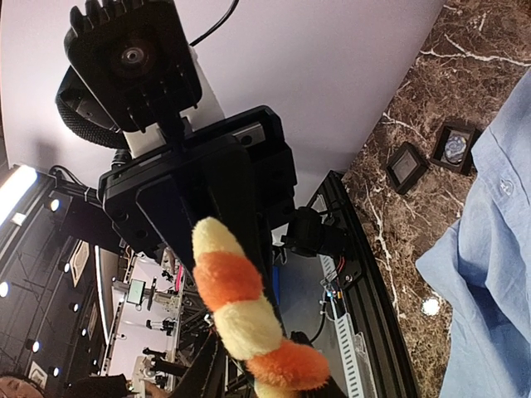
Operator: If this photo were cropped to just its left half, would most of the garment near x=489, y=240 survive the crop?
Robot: No.
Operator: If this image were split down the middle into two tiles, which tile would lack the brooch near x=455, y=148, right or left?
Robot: Left.
